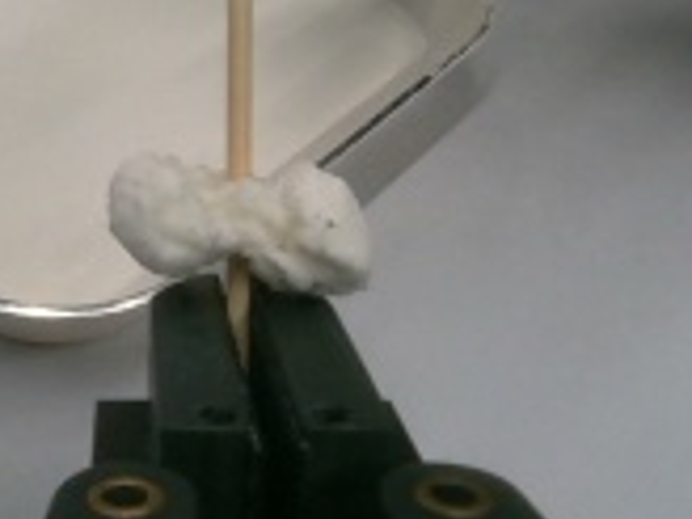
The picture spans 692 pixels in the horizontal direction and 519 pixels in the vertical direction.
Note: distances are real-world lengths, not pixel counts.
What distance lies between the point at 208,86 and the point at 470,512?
143mm

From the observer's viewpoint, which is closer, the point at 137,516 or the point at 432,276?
the point at 137,516

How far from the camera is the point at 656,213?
0.214 m

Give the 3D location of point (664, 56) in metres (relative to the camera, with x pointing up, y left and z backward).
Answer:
(0.050, -0.077, -0.253)

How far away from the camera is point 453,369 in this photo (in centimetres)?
17.1

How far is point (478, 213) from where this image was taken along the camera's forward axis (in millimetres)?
198

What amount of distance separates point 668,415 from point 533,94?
0.276 feet

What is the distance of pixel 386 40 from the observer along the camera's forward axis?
0.732ft

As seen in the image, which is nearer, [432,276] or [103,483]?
[103,483]

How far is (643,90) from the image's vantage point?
0.792ft

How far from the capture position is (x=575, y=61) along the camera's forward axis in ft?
0.793

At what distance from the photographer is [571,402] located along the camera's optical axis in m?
0.174

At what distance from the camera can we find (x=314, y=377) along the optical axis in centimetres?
8.2

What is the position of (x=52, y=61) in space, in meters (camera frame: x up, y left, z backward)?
(0.042, 0.062, -0.188)

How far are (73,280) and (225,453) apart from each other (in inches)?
3.56

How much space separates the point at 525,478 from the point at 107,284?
7.8cm

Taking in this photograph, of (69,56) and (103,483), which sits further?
(69,56)

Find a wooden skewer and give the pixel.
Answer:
[238,44]
